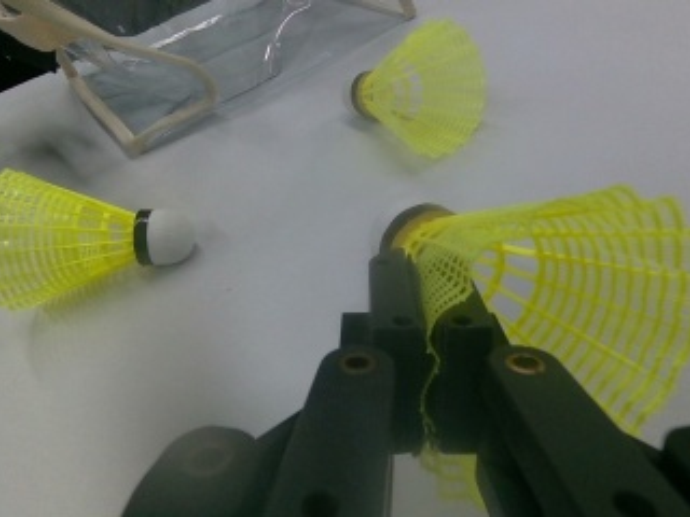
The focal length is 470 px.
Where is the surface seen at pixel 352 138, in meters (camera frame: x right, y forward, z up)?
(0.005, 0.273, 0.070)

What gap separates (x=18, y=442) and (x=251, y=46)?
34.3 cm

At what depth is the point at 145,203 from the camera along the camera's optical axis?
0.28 m

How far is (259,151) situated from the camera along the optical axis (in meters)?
0.29

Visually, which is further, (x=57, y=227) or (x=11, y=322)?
(x=11, y=322)

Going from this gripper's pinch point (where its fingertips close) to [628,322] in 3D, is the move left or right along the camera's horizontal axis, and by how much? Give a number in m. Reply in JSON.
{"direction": "right", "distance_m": 0.064}

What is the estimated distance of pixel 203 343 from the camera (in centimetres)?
19.5

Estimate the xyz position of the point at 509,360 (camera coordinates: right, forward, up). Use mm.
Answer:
(25, 71, -16)

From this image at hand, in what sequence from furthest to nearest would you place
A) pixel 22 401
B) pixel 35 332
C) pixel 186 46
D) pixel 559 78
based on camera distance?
pixel 186 46
pixel 559 78
pixel 35 332
pixel 22 401

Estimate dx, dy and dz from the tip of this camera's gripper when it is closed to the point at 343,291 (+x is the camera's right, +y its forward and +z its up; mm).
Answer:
(-15, 84, -8)

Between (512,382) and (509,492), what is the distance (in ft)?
0.05

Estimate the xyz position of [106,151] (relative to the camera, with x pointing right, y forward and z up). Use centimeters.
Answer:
(-16.6, 33.5, 7.5)

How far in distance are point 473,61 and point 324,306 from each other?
0.493 ft

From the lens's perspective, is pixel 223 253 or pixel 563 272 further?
pixel 223 253

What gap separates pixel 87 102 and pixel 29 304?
0.751 feet

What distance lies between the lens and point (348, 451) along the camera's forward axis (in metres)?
0.05

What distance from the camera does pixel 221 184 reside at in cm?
27.3

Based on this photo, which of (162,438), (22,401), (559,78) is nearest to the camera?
(162,438)

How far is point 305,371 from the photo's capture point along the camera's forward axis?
17.4 centimetres

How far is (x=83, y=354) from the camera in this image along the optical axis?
208mm

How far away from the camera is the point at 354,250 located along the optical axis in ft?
0.69

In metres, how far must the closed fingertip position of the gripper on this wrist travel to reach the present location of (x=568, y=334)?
0.07

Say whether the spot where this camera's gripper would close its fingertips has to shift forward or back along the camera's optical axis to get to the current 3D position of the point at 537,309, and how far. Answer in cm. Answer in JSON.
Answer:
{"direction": "forward", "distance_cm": 4.5}

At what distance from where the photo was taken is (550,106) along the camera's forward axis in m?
0.25

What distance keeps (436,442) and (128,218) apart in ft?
0.62

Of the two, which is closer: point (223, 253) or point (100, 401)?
point (100, 401)

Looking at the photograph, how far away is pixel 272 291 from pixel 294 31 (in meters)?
0.29
